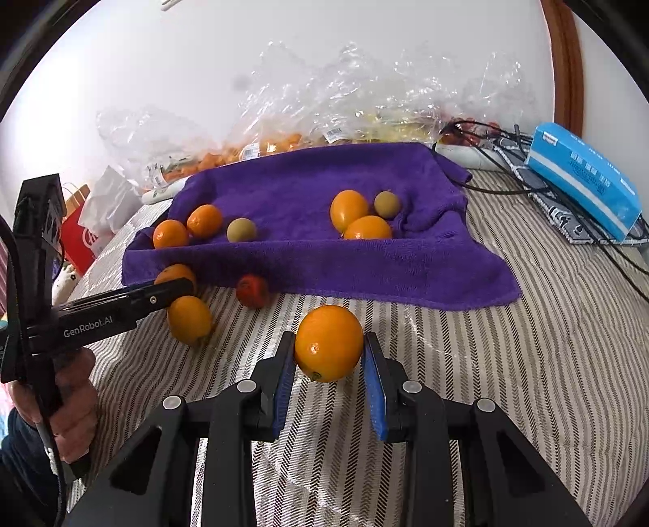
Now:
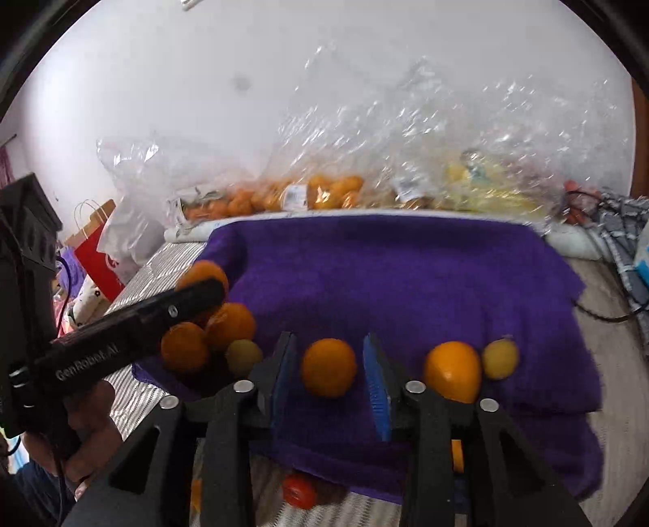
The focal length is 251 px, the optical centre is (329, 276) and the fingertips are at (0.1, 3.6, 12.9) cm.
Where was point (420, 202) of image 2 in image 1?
[342, 141]
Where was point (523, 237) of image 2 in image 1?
[416, 149]
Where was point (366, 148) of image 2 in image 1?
[303, 112]
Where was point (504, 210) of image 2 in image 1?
[405, 138]
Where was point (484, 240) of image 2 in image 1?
[387, 155]
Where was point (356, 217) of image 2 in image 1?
[295, 152]
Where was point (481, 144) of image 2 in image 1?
[392, 100]
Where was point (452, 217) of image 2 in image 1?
[363, 144]
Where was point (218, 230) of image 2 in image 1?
[192, 175]
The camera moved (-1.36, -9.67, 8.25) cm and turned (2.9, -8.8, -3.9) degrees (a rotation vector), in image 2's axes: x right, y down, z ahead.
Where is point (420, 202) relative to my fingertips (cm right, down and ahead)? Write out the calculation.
Same point in image 1: (342, 141)
Lens distortion: too large to triangulate
Depth ≈ 24.3 cm
Right of the camera ≈ 9.6 cm
Down from the camera ≈ -7.8 cm
From the fingertips = (right, down, depth) − fingertips = (9.6, -7.8, 24.3) − (0.1, 3.6, 12.9) = (9.5, -11.4, 11.4) cm
If I closed now, would that point be between the fingertips? no
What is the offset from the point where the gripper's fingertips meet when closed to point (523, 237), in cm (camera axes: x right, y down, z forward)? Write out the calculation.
Same point in image 1: (416, 149)
Lens distortion: too large to triangulate
Depth ≈ 16.2 cm
Right of the camera ≈ 16.4 cm
Down from the camera ≈ -3.2 cm
From the fingertips = (right, down, depth) − fingertips = (16.4, -3.2, 16.2) − (0.1, 3.6, 12.9) = (16.3, -6.8, 3.3) cm
If I closed now, would that point be between the fingertips? no
